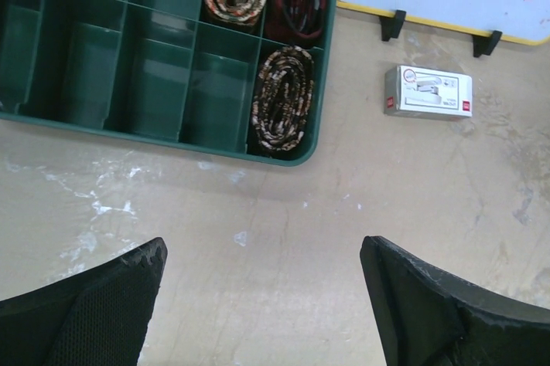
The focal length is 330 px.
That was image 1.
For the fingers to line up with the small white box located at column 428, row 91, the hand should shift 18.0 centimetres to the right.
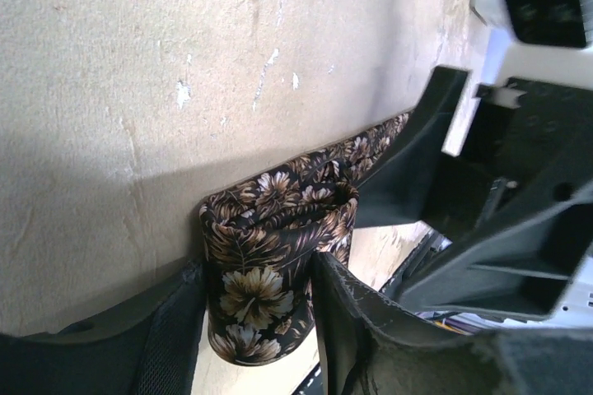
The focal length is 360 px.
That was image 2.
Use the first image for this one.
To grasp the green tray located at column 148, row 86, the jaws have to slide left.
